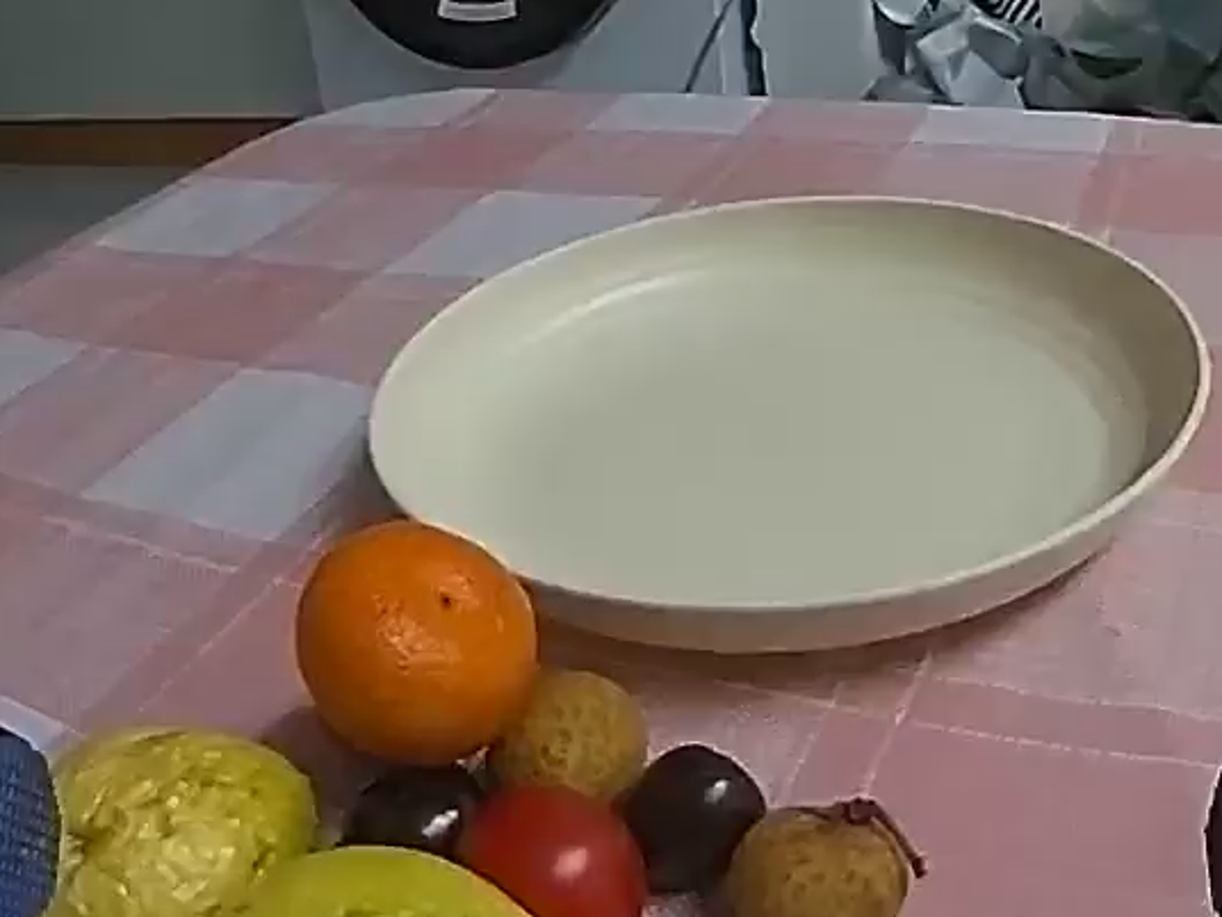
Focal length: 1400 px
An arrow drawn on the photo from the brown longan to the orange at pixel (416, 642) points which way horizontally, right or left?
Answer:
Left.
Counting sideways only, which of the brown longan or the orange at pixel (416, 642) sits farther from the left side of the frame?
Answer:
The brown longan.
